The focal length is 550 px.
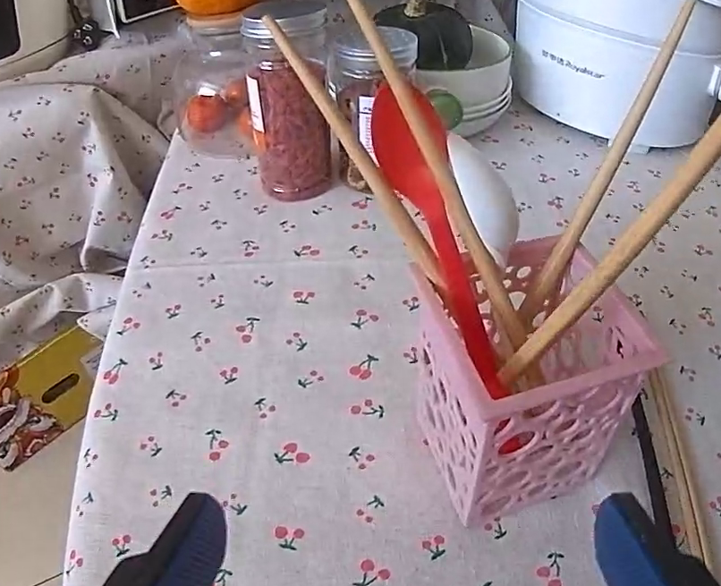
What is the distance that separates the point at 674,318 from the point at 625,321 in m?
0.169

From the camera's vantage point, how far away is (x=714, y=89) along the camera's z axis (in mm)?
408

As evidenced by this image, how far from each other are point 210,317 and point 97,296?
1.094 ft

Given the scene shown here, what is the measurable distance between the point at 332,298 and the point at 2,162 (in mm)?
388

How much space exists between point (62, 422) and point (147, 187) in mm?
324

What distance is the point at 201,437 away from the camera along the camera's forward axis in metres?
0.275

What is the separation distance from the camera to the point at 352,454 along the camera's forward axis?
264 millimetres

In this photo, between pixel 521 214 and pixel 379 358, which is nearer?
pixel 379 358

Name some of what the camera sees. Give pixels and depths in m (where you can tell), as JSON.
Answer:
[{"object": "red spoon", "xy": [433, 198], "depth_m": 0.195}, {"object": "pink basket", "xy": [540, 412]}, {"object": "white pot", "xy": [612, 55], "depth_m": 0.407}]

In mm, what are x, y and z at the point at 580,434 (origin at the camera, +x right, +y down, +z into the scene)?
(89, 56, 205)

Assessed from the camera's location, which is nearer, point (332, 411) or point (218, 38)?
point (332, 411)

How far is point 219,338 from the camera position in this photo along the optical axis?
322 mm

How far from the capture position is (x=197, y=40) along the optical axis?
0.422 m

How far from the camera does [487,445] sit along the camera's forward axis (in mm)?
181

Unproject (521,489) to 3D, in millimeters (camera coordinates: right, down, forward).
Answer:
(70, 86, 223)

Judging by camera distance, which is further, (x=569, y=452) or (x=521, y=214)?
(x=521, y=214)

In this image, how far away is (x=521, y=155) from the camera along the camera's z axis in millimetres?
464

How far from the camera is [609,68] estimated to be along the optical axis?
417 millimetres
